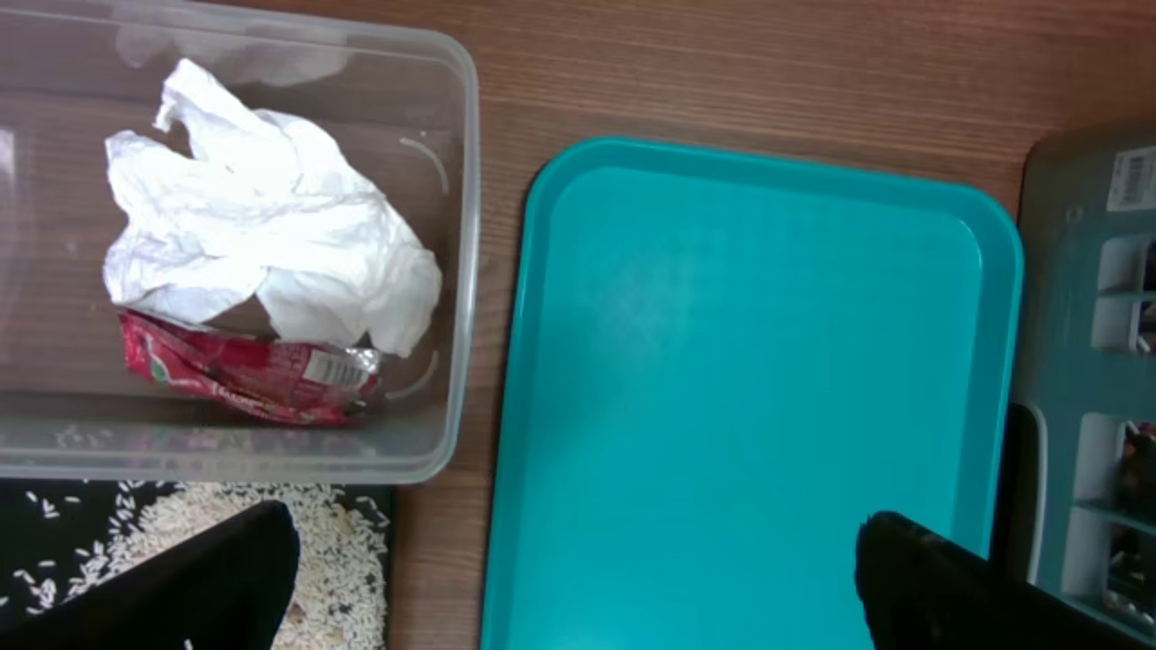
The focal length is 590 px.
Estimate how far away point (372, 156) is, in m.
0.326
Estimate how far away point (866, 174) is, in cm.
34.4
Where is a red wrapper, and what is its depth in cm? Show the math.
Position in the image: (291, 381)
Opposite edges: (126, 353), (368, 393)
Apparent size = √((368 − 126)² + (393 − 353)²) = 245 px
Actual size ≈ 12.3 cm
Distance from the camera = focal length × actual size ÷ apparent size = 590 × 12.3 ÷ 245 = 29.6 cm
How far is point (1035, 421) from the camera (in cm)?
34.6
